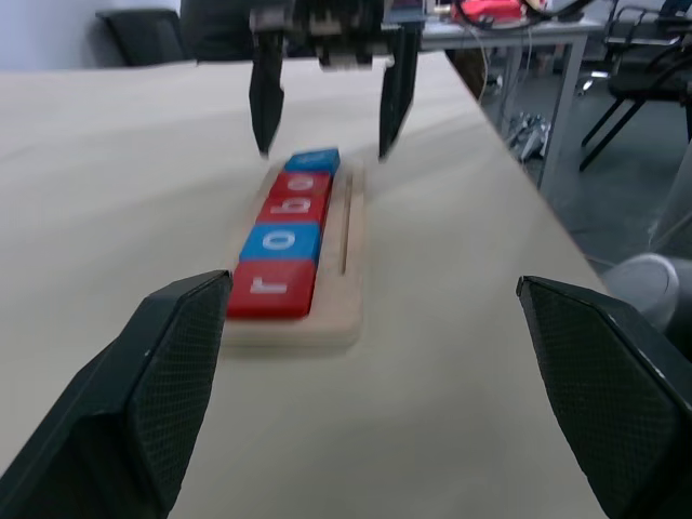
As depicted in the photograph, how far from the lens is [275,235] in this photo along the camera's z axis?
0.572ft

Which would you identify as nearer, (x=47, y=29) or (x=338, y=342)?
(x=338, y=342)

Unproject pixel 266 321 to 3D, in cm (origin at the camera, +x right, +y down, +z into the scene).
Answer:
(-2.5, 1.9, 13.7)

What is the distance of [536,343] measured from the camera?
0.094m

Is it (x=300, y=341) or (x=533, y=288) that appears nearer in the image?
(x=533, y=288)

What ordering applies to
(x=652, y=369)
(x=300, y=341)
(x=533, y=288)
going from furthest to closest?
(x=300, y=341) > (x=533, y=288) > (x=652, y=369)

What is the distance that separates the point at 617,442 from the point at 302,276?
0.106m

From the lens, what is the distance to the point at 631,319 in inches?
2.72

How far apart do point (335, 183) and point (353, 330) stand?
110 mm

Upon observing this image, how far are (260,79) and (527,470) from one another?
227 millimetres

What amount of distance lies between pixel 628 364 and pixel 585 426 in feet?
0.053

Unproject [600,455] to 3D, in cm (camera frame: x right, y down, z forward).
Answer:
(4.2, 3.2, 6.9)

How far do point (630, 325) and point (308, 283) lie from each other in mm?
100

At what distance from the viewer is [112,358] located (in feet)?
0.198

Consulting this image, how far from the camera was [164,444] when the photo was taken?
63 mm

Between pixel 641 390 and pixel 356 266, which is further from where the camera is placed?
pixel 356 266

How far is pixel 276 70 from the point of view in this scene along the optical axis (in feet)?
0.791

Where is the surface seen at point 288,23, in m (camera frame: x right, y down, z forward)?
(-0.030, -0.126, 0.220)

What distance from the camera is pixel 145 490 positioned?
61 mm

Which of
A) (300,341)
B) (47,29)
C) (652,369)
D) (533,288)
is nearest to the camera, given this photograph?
(652,369)

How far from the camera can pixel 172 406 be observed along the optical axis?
0.066 metres

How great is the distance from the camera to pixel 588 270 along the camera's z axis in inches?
6.52

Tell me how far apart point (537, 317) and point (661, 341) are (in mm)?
28
